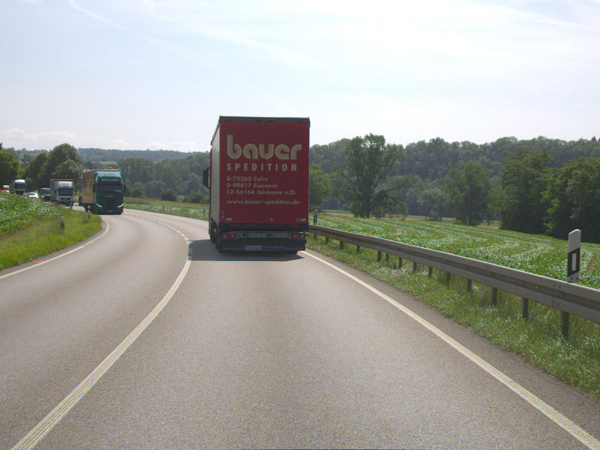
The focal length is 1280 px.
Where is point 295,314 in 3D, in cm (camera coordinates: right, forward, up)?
(-6, 1757, -121)

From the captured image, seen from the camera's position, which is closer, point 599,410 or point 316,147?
point 599,410

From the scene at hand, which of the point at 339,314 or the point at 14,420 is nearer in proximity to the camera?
the point at 14,420

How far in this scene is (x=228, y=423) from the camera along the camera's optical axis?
889cm

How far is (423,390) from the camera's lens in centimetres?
1052

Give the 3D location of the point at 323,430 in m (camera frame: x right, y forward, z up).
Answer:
(0.16, 8.65, -1.37)

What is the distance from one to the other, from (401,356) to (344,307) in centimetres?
585

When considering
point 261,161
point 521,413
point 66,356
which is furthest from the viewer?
point 261,161

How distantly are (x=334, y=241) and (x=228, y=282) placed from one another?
18.7 m

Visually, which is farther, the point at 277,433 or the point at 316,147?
the point at 316,147

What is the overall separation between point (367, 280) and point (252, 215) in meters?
10.4

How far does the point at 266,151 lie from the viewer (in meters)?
35.3

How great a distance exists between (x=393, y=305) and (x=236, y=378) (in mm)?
8173

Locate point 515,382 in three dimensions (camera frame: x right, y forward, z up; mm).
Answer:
(1863, 11100, -1351)

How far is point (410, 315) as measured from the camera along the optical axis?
57.7ft

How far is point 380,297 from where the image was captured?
21.0 m

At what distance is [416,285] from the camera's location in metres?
22.7

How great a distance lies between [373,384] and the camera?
10836 mm

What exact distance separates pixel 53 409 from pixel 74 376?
168cm

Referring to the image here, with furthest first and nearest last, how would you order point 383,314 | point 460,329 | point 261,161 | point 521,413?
point 261,161
point 383,314
point 460,329
point 521,413

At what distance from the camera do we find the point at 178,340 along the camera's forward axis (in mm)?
14184

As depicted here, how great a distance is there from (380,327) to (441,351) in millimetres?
2690

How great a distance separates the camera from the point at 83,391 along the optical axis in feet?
33.9
